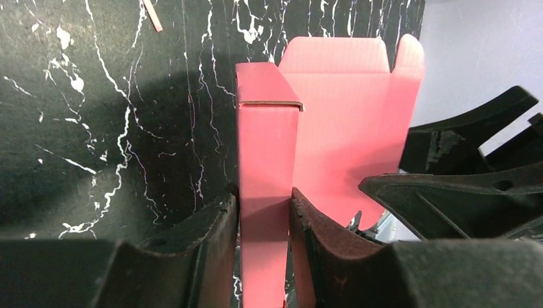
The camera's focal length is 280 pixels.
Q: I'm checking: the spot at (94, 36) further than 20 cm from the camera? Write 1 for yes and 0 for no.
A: 0
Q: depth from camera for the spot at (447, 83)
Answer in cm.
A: 61.3 cm
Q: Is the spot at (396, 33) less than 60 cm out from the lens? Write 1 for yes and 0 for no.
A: 1
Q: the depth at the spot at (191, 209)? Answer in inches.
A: 8.6 in
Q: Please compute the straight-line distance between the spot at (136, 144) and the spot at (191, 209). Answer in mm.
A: 70 mm
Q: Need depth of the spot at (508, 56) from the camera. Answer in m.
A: 0.540 m
